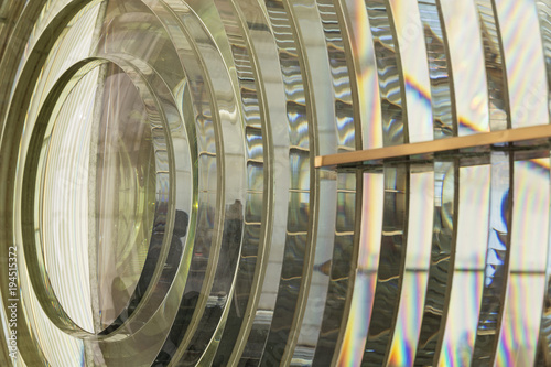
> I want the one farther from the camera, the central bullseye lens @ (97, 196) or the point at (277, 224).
the central bullseye lens @ (97, 196)
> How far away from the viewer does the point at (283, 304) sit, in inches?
27.0 in
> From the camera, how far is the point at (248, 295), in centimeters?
72.6 cm
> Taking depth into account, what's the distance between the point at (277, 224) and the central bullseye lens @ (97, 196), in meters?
0.342 m
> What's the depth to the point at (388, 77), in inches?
24.8 in
